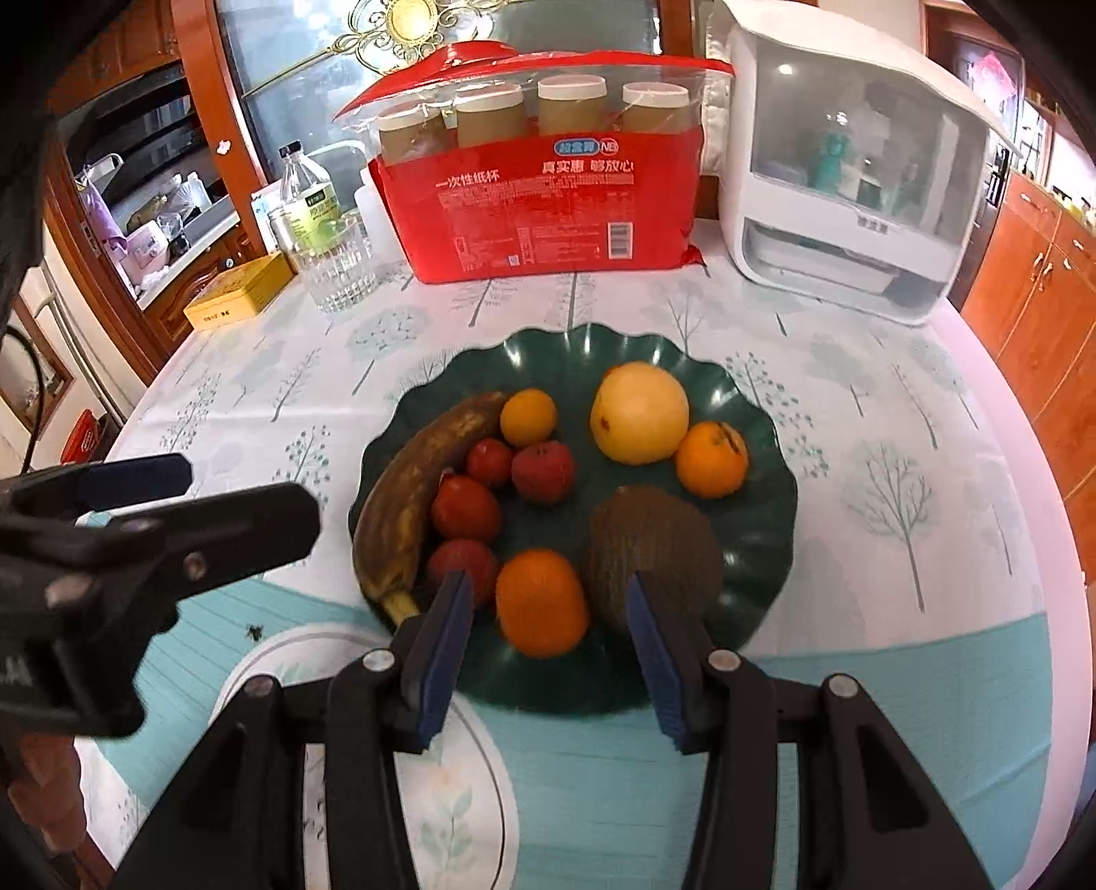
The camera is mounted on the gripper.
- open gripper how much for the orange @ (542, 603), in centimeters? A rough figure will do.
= 4
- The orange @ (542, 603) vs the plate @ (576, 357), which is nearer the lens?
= orange
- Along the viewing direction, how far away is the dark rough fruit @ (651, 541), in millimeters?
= 152
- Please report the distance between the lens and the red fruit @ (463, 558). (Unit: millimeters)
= 182
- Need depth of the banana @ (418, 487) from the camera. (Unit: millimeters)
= 203
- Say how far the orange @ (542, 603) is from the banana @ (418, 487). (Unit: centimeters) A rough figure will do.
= 9
